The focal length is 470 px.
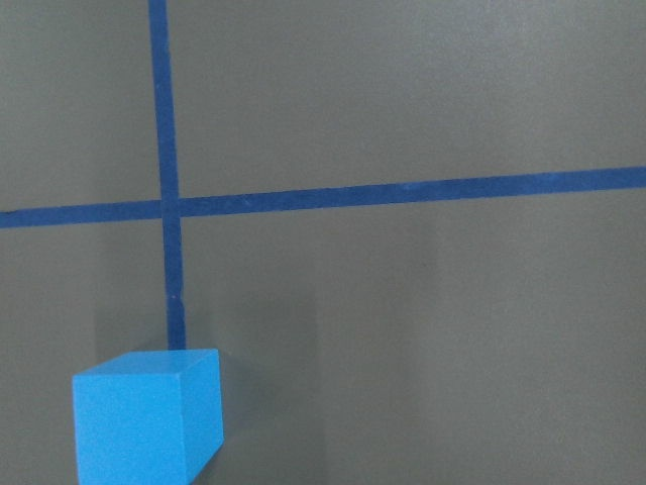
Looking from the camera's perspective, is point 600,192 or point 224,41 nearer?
point 600,192

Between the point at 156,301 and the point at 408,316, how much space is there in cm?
13.3

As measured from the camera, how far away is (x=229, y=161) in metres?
0.245

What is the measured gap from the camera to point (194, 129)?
0.812ft

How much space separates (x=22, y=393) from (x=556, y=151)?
312mm

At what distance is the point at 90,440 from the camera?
201 mm

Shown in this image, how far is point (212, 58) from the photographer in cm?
24.6

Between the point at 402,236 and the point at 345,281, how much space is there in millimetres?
36

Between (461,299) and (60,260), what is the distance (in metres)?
0.217

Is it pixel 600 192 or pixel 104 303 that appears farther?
pixel 104 303

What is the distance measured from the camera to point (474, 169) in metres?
0.230

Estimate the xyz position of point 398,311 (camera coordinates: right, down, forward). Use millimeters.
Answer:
(38, 36, 235)

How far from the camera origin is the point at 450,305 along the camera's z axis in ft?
0.760

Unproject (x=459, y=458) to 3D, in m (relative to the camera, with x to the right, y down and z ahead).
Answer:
(0.068, 0.108, 0.232)

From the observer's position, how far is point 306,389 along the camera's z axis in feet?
0.790

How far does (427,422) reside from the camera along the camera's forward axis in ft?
0.766

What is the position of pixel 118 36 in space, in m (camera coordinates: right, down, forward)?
(-0.111, -0.111, 0.252)

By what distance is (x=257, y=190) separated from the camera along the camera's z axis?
24.3 cm

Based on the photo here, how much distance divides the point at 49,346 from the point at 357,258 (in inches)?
7.00

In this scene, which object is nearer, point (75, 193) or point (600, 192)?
point (600, 192)

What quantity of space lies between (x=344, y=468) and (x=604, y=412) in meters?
0.130
